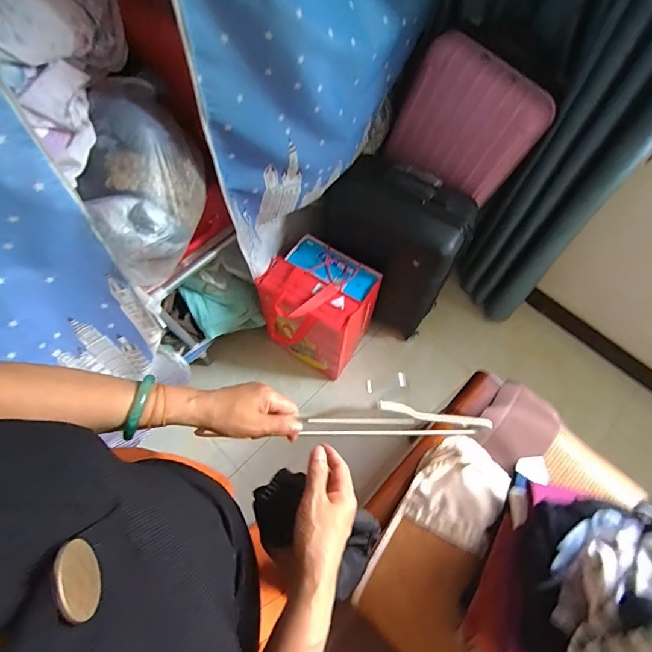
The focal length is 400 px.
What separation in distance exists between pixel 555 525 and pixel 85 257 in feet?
2.692

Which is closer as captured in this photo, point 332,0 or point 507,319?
point 332,0

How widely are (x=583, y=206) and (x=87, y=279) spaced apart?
1165 mm

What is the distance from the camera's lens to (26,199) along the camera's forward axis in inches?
21.60

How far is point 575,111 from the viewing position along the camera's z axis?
91.6 cm

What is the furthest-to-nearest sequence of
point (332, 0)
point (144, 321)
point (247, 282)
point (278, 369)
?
1. point (278, 369)
2. point (247, 282)
3. point (144, 321)
4. point (332, 0)

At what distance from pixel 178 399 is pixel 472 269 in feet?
4.348

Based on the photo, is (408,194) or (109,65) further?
(408,194)

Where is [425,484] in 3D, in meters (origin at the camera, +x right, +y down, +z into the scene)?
(0.192, 0.307, 0.773)

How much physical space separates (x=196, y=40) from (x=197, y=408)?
0.507 meters

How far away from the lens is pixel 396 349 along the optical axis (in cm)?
148.6

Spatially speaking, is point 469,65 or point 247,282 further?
point 247,282

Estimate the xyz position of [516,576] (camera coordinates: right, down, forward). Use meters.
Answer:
(0.251, 0.330, 0.525)

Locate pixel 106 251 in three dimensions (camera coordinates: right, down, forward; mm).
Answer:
(-368, -125, 668)

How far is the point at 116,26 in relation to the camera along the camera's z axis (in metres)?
0.673

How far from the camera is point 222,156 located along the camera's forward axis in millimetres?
780

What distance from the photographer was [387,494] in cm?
83.5

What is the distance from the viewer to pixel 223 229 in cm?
105.9

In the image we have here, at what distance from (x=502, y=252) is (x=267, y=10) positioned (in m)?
1.055

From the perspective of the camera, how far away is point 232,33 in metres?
0.573

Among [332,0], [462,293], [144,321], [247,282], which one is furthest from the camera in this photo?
[462,293]

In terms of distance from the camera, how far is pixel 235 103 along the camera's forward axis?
2.221 ft

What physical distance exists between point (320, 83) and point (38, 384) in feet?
2.144
